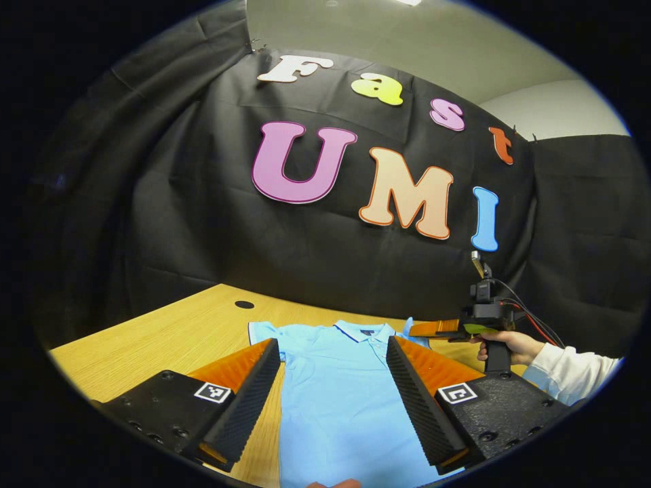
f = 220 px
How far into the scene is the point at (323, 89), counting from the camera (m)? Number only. 0.632
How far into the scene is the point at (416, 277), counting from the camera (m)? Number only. 0.661
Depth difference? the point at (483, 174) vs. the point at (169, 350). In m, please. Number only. 0.438
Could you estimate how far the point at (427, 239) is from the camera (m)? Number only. 0.657
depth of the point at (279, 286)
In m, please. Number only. 0.662
